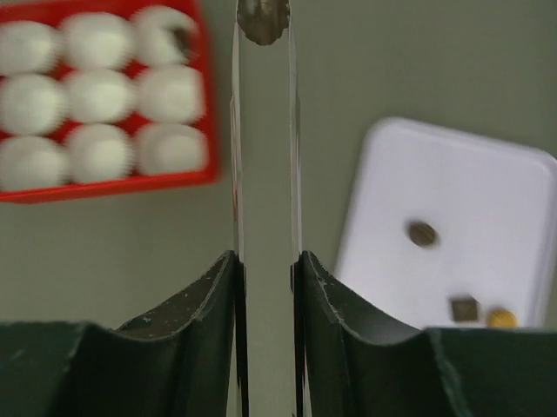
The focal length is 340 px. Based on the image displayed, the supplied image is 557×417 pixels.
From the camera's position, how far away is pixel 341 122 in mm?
395

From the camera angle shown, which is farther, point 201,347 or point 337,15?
point 337,15

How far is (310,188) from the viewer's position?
0.39 metres

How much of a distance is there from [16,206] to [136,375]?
0.47 metres

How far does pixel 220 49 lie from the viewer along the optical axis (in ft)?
1.33

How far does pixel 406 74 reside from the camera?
397 millimetres

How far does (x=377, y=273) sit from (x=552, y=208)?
0.688ft

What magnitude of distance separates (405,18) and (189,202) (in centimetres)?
33.6

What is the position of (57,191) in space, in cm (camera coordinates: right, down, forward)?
(-22.5, -2.0, 34.3)

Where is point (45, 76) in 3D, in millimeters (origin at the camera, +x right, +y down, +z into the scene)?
(-267, -154, 386)

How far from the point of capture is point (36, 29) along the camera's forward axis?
0.38 m

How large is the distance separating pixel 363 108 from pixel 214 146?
0.18m

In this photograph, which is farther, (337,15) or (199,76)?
(337,15)

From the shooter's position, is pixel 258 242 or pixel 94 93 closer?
pixel 258 242

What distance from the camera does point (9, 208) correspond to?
40.0cm

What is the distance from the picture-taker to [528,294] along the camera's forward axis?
372mm

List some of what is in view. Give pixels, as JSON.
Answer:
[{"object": "dark brown chocolate", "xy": [263, 19]}]

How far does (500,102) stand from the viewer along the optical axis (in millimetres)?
391
